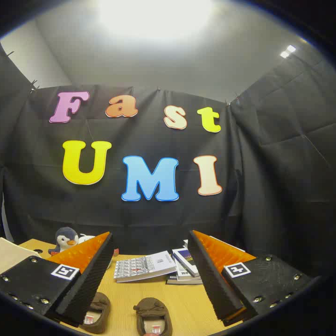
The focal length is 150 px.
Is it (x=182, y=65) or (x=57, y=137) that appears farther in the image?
(x=182, y=65)

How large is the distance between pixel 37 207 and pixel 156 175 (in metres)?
0.836

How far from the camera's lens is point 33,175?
0.720 metres

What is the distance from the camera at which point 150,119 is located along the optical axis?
3.481 ft

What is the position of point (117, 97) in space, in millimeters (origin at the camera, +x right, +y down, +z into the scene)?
(-392, -665, 1062)

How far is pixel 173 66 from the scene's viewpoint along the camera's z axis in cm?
186.7

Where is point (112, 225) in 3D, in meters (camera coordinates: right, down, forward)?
(-0.324, 0.390, 0.806)

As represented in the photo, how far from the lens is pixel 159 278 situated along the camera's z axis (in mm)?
441

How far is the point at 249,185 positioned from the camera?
0.913 m

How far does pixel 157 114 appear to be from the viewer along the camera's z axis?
1086mm

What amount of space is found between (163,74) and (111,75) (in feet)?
2.953

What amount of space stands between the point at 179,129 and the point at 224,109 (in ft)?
1.793

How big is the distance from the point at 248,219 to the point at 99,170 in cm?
100.8

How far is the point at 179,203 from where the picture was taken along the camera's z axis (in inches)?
37.36

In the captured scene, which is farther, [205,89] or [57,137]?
[205,89]

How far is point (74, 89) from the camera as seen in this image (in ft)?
3.176

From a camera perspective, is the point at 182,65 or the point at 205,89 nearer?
the point at 182,65

